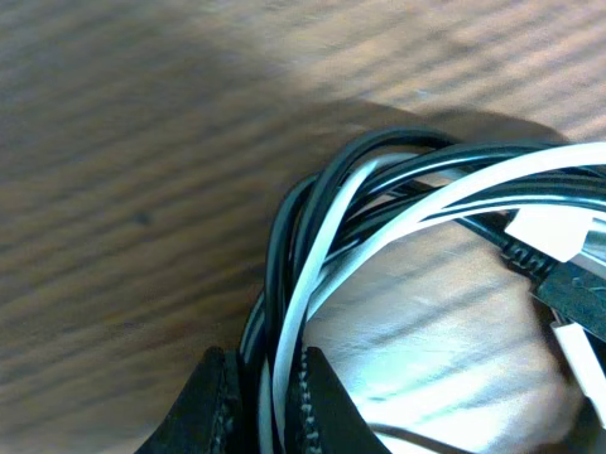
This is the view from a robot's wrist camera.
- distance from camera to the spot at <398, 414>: 10.6 cm
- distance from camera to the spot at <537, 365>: 11.2 cm
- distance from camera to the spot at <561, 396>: 11.4 cm
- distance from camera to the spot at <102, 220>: 9.2 cm
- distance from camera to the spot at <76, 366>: 9.2 cm
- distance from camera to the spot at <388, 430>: 10.6 cm
